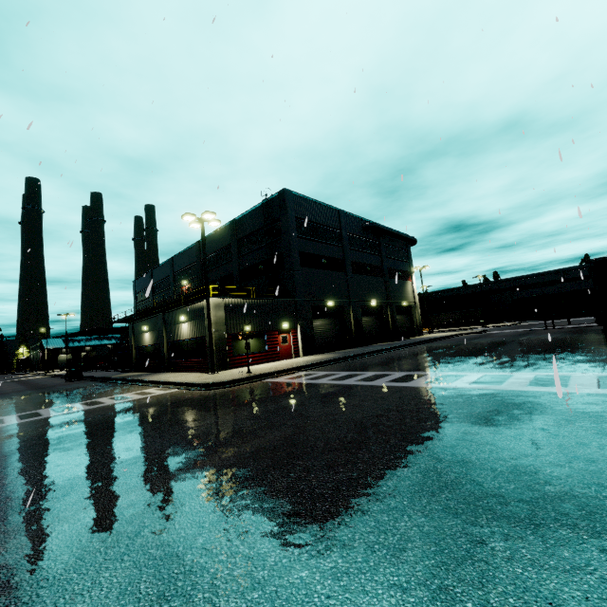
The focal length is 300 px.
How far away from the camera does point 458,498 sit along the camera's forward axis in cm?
336

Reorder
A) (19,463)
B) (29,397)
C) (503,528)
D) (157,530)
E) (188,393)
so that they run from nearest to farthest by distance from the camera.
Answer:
(503,528) → (157,530) → (19,463) → (188,393) → (29,397)

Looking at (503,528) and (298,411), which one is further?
(298,411)

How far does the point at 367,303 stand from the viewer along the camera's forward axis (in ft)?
113

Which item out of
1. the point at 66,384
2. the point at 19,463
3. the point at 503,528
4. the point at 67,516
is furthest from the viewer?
the point at 66,384

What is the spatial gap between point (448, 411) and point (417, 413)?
0.66 meters

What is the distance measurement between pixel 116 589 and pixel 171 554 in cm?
48

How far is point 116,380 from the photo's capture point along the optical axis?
2384cm

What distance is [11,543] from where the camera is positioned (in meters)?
3.41

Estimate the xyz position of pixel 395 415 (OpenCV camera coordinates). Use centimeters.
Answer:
(205, 249, 673)

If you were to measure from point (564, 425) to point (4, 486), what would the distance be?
31.2 feet

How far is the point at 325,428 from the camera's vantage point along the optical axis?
6.38 m

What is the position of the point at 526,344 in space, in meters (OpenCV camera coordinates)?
(13.76, 2.54, 18.70)

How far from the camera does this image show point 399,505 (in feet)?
11.0

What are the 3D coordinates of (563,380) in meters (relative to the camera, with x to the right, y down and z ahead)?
(7.14, 2.12, 8.32)

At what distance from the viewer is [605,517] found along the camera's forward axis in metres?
2.81

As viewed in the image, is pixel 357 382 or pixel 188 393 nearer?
pixel 357 382

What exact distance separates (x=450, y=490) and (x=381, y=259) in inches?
1430

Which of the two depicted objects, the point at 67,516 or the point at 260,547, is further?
the point at 67,516

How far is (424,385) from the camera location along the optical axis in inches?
382

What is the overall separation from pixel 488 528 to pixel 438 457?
162 cm

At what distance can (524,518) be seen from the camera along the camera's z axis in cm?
292

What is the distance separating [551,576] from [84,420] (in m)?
11.9
